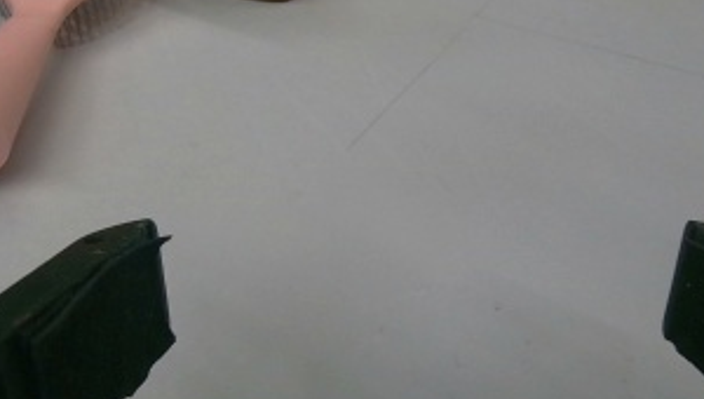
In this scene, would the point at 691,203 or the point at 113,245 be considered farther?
the point at 691,203

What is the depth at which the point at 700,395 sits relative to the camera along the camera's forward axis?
4.94 inches

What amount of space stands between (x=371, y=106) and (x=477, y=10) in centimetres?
11.0

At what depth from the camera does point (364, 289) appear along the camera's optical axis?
5.96 inches

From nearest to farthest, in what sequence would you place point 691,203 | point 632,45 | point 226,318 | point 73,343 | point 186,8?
1. point 73,343
2. point 226,318
3. point 691,203
4. point 632,45
5. point 186,8

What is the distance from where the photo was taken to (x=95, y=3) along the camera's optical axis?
0.836 ft

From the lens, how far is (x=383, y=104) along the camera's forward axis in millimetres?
220

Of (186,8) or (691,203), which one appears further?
(186,8)

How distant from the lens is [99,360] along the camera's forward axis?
0.07 m

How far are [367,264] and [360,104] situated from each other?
86 mm

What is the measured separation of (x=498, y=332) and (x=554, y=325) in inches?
0.66

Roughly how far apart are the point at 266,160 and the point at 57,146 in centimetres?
8.1

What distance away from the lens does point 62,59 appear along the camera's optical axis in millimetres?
245

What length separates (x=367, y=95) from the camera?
225 mm

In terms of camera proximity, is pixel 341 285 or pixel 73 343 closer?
pixel 73 343

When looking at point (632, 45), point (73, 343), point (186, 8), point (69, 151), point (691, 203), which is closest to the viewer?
point (73, 343)

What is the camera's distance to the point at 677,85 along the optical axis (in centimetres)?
23.0

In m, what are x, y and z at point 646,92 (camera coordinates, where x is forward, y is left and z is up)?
(0.226, -0.133, 0.048)

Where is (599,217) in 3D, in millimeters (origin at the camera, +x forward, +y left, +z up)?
(172, -85, -6)

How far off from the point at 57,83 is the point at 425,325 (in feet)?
0.64

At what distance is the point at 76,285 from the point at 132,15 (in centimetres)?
24.9

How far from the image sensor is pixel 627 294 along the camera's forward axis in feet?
0.49

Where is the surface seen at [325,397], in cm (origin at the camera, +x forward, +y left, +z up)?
(12.8, 0.7, -5.1)
